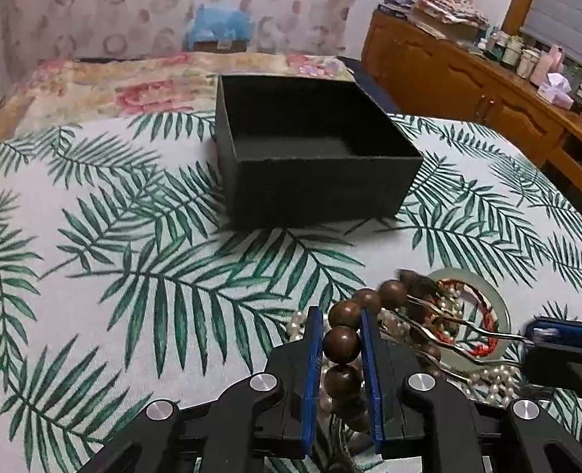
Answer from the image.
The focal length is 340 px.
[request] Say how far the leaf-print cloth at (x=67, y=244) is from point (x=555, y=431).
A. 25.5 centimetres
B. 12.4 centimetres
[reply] A. 25.5 centimetres
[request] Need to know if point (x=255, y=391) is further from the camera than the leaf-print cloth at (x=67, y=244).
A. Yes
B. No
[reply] B. No
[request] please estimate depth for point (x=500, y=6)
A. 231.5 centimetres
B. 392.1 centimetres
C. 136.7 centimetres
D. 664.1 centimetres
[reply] C. 136.7 centimetres
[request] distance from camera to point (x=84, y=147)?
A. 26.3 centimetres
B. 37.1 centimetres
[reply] A. 26.3 centimetres
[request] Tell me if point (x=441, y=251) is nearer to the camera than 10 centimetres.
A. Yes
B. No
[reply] B. No
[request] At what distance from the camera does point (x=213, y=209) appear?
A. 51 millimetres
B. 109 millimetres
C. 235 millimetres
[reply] C. 235 millimetres
